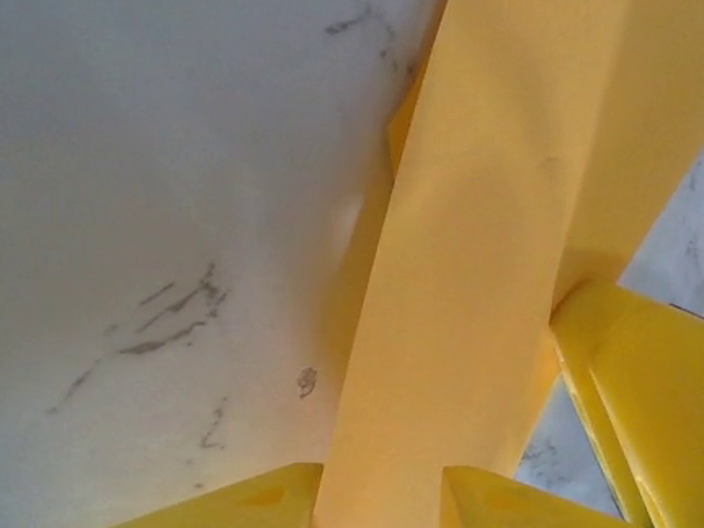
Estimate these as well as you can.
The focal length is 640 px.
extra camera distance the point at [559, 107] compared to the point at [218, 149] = 4.0 cm.
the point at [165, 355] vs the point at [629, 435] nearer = The point at [165, 355].
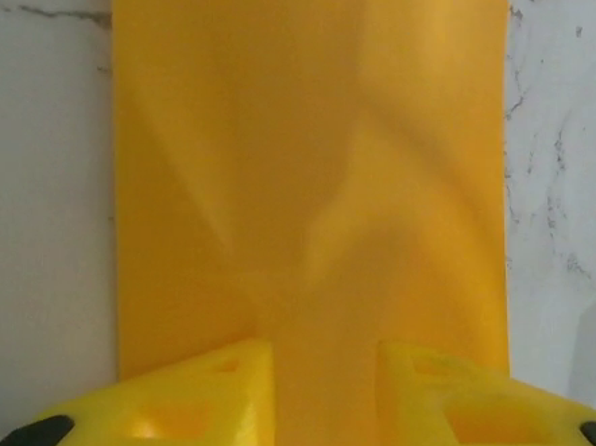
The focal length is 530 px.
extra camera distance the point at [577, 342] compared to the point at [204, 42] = 14.1 cm.
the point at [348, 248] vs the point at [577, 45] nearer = The point at [348, 248].
